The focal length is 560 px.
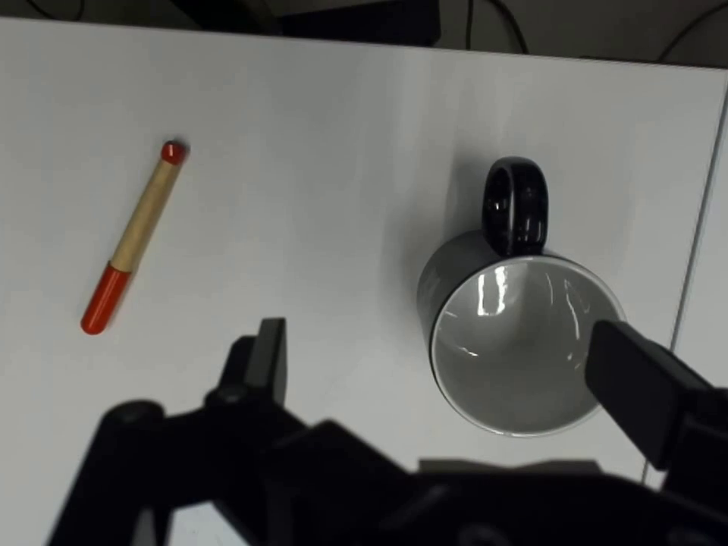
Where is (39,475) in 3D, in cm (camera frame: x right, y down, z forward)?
(-23.0, 14.3, 38.1)

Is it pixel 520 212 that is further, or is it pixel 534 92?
pixel 534 92

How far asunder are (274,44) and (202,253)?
0.438 ft

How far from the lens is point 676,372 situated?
0.13 m

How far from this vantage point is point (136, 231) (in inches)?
13.22

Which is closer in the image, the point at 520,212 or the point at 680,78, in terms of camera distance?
the point at 520,212

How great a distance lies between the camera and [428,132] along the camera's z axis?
0.33 metres

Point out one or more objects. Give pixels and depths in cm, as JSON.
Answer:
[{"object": "mug", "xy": [517, 357], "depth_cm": 32.6}]

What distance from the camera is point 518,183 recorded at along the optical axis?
10.68 inches

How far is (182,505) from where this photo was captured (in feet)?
0.37

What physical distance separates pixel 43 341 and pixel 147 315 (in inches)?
2.98

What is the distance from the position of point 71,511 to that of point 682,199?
34.8 cm

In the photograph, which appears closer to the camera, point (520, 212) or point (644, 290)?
point (520, 212)

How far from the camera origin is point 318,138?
1.091ft

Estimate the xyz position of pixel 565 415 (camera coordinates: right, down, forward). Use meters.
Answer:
(0.094, 0.067, 0.267)

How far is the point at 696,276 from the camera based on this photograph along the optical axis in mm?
341

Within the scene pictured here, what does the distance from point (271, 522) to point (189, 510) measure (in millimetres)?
323

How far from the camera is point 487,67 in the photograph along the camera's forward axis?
0.32m
